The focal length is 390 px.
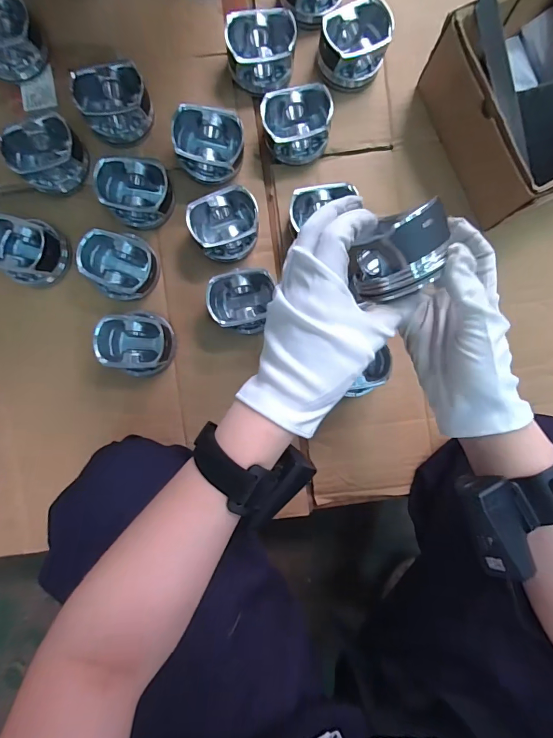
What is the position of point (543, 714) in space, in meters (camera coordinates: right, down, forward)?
(0.209, 0.271, 0.304)

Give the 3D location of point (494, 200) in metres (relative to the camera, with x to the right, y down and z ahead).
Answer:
(0.233, -0.180, 0.414)

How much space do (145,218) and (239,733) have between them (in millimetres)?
504

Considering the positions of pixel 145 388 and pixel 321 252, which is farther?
pixel 145 388

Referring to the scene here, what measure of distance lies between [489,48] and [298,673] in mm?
640

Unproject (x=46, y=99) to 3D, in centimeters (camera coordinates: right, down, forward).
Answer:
(-27.4, -32.1, 46.0)

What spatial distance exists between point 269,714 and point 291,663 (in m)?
0.049

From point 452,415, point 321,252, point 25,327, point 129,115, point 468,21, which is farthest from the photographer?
point 25,327

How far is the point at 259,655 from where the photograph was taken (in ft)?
1.139

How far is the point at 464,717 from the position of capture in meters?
0.308

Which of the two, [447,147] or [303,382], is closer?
[303,382]

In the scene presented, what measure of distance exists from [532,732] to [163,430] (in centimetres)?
42.8

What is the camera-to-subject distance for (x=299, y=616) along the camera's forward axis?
1.390ft

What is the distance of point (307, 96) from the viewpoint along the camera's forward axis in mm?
427

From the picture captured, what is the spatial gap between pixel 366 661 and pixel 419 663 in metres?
0.052

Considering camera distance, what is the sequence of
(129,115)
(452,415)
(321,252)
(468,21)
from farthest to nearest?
(129,115) > (468,21) > (452,415) > (321,252)

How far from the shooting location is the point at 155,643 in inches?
10.40

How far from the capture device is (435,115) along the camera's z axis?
0.440 metres

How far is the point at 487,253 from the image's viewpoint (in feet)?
0.950

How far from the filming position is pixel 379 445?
1.504 feet

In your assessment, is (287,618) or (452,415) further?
(287,618)

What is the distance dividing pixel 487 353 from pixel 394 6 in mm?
465

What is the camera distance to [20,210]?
1.551ft
